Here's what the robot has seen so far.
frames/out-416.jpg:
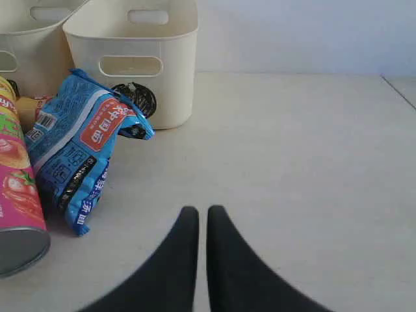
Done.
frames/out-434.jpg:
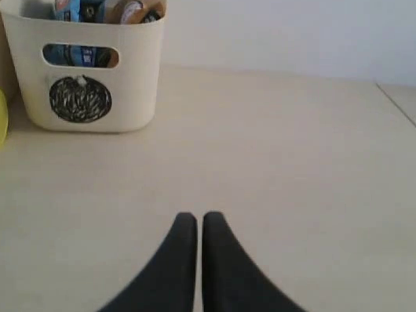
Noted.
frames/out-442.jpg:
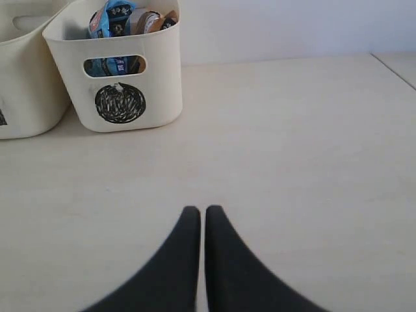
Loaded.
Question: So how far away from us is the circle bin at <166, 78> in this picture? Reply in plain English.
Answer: Its depth is about 0.442 m.

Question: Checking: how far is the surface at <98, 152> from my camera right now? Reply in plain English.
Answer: 0.445 m, roughly.

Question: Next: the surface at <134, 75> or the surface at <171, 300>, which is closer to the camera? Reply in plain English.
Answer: The nearer one is the surface at <171, 300>.

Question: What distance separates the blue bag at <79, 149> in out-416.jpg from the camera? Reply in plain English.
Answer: Roughly 0.333 m from the viewpoint.

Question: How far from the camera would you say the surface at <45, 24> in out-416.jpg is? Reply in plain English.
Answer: 0.623 m, roughly.

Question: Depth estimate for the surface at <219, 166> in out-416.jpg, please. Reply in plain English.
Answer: Its depth is about 0.424 m.

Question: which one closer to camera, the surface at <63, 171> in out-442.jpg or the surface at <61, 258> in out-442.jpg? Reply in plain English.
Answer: The closer one is the surface at <61, 258> in out-442.jpg.

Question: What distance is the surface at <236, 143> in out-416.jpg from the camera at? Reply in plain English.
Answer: It's 0.468 m away.

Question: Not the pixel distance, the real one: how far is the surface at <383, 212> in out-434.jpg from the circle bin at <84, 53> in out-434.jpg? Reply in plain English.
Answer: Looks like 0.376 m.

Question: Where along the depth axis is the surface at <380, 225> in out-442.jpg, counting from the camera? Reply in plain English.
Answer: 0.321 m.

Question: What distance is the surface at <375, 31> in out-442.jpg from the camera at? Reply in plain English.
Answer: It's about 0.645 m away.

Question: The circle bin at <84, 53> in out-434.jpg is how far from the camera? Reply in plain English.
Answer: 0.449 m, roughly.

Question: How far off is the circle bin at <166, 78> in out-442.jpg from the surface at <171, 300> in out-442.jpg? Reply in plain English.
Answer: Estimated: 0.401 m.

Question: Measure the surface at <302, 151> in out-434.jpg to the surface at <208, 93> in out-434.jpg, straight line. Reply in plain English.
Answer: That's roughly 0.187 m.

